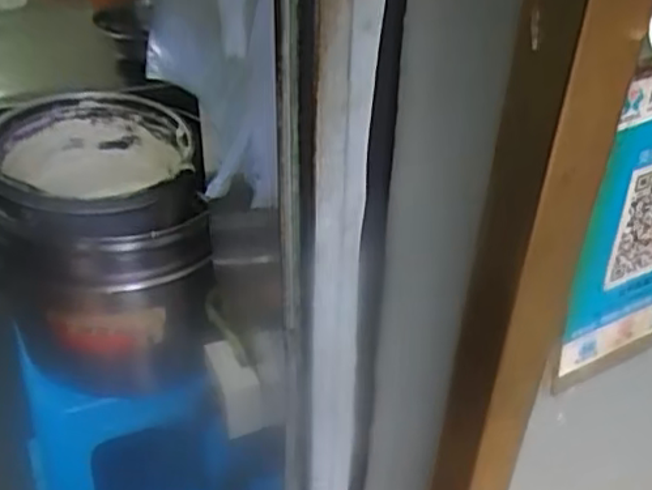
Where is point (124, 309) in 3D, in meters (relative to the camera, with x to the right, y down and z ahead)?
(-0.264, 0.085, 1.022)

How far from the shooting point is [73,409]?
1.132m

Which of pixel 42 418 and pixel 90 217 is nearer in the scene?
pixel 90 217

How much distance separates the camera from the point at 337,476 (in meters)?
0.522

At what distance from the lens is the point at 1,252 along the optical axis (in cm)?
100.9

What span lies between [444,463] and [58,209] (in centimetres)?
69.6

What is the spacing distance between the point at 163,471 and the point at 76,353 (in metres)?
0.250

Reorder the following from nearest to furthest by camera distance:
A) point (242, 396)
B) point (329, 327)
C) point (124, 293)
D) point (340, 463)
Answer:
point (329, 327), point (340, 463), point (242, 396), point (124, 293)

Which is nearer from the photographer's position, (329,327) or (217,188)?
(329,327)

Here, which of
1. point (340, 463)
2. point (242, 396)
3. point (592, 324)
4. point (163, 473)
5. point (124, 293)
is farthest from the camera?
point (163, 473)

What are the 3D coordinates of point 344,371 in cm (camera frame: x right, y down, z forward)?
(1.1, 7.8, 47.0)

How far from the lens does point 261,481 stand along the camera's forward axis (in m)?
1.179

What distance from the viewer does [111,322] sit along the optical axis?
3.381 feet

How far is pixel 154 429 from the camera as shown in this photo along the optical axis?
112.9 centimetres

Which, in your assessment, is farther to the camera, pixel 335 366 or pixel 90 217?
pixel 90 217

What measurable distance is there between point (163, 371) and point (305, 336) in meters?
0.645

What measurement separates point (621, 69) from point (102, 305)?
0.872 metres

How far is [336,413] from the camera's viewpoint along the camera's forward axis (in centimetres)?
48.8

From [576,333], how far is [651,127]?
98 mm

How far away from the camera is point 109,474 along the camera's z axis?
1.214 meters

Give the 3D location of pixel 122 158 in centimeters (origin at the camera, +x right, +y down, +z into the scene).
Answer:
(-29.0, -12.1, 113.1)

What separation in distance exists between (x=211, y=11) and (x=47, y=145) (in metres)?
0.680

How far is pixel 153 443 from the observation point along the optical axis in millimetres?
1151
